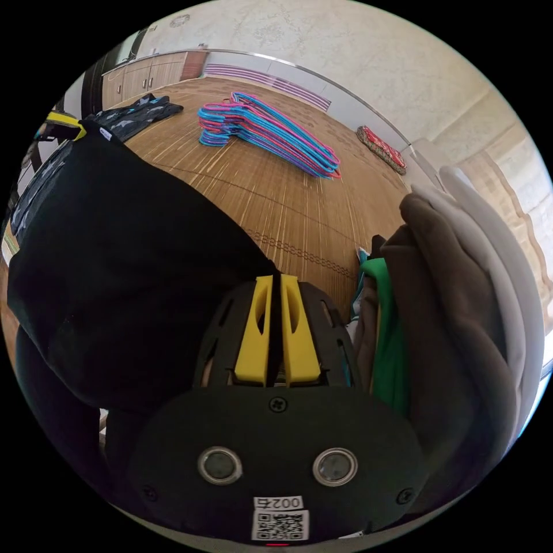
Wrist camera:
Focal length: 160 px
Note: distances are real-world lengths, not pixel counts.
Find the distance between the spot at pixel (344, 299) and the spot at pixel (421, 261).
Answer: Approx. 20.6 centimeters.
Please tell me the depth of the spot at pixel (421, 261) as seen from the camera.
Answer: Approx. 10.3 centimeters.
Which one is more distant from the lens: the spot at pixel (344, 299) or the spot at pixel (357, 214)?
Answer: The spot at pixel (357, 214).
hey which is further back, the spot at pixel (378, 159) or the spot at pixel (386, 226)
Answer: The spot at pixel (378, 159).
